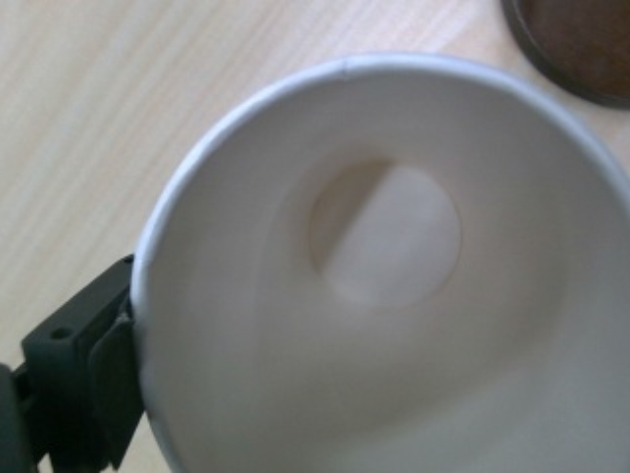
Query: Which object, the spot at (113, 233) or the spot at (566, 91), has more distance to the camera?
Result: spot at (113, 233)
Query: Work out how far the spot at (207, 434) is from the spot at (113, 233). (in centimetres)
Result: 14.4
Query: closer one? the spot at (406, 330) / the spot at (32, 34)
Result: spot at (406, 330)
